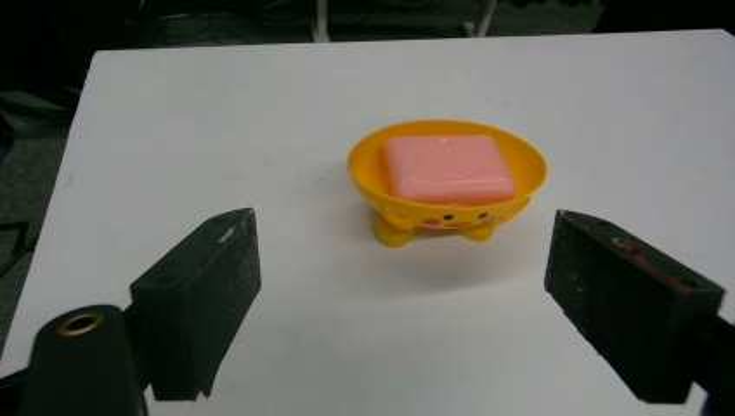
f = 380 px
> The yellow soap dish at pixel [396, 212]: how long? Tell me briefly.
The estimate for the length of the yellow soap dish at pixel [396, 212] is 12.2 centimeters.
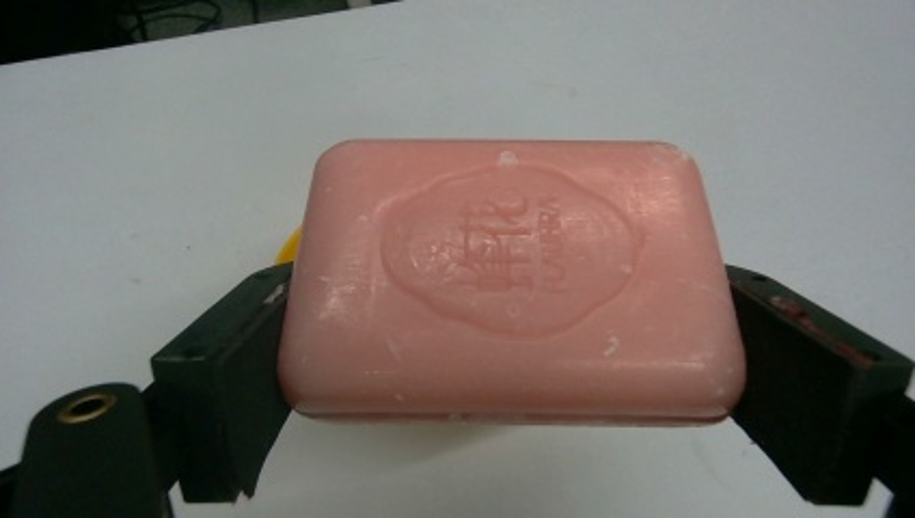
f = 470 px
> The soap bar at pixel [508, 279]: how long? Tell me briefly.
The estimate for the length of the soap bar at pixel [508, 279] is 7.3 centimeters.
